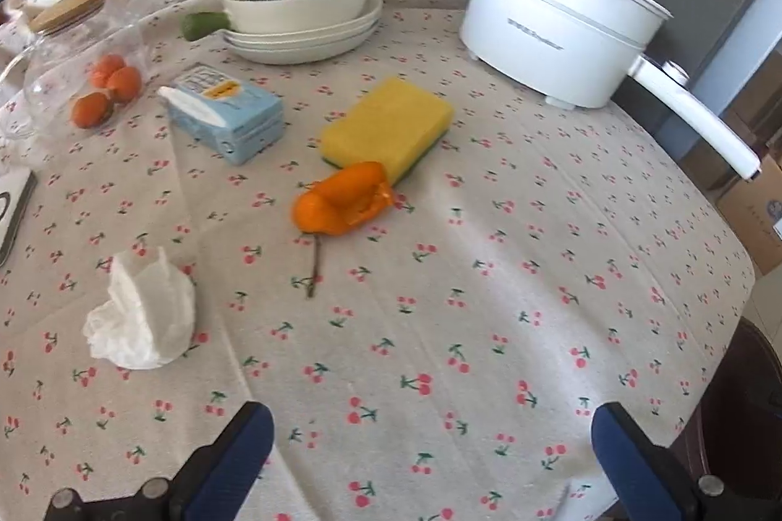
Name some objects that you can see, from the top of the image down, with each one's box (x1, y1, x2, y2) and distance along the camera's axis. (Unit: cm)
- white plate: [227, 23, 378, 65], 28.5 cm
- blue tissue pack: [159, 64, 284, 165], 20.9 cm
- yellow sponge: [320, 77, 453, 185], 24.5 cm
- orange pepper: [291, 161, 393, 235], 22.0 cm
- crumpled white tissue: [82, 247, 195, 370], 14.5 cm

